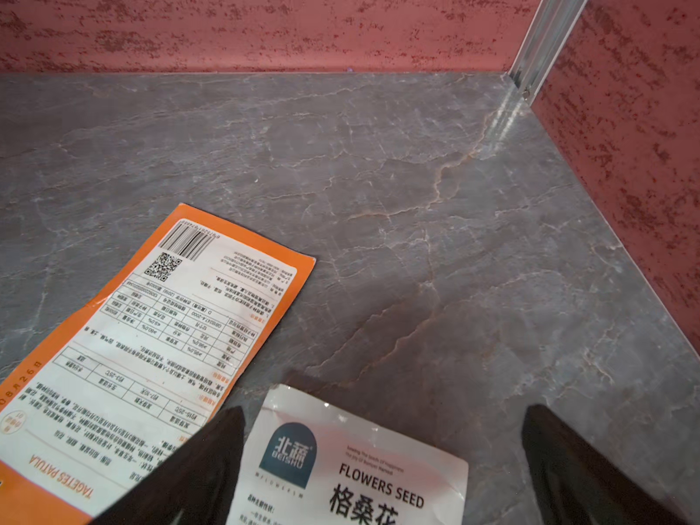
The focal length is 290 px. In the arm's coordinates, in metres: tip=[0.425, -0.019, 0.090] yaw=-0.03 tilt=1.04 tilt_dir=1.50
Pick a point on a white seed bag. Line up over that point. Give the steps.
White seed bag: pixel (327, 467)
Going straight down, the gripper lands at: (369, 440)
Offset right in the image: about -0.021 m
Offset up in the image: about -0.012 m
Image right, in the arm's axes = (cos(yaw), sin(yaw)) = (cos(-0.03), sin(-0.03)) = (1.000, -0.030)
Image up, in the arm's axes = (-sin(yaw), cos(yaw)) = (0.030, 1.000)
Move = offset right * image right + offset up * image up = -0.021 * (1.000, -0.030) + (-0.012) * (0.030, 1.000) = (-0.021, -0.011) m
Target = tip + move = (0.425, -0.019) + (-0.021, -0.011) = (0.404, -0.030) m
Distance to move = sqrt((-0.021)^2 + (-0.011)^2) = 0.024 m
Lined up to begin with (within 0.02 m)? 0.024 >= 0.02, so no
